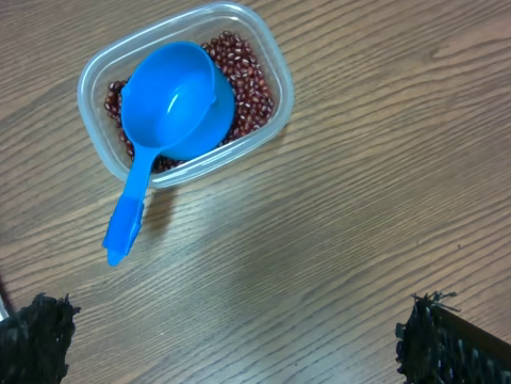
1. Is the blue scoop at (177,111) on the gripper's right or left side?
left
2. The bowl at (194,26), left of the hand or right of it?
left
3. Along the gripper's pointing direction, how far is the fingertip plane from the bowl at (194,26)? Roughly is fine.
about 23 cm
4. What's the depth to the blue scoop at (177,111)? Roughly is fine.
about 29 cm
